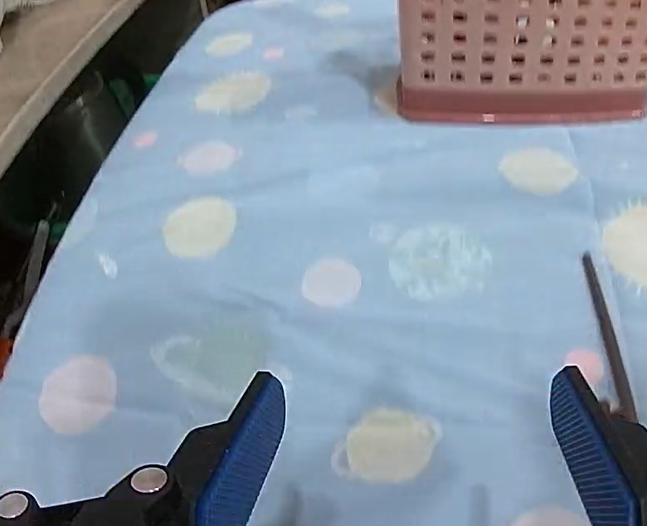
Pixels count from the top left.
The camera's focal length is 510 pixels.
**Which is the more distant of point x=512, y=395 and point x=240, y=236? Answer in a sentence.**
Point x=240, y=236, it's more distant.

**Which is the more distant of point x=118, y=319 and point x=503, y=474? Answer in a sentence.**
Point x=118, y=319, it's more distant.

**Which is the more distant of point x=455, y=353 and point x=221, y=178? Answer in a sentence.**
Point x=221, y=178, it's more distant.

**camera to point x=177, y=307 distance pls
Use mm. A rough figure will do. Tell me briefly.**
257 mm or so.

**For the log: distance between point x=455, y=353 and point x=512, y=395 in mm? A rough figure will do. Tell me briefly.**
Approximately 32 mm.

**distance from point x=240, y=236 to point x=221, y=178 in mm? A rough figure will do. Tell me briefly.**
Around 53 mm, point to point.

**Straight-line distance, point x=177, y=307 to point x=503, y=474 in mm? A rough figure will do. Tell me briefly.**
Estimated: 174 mm.

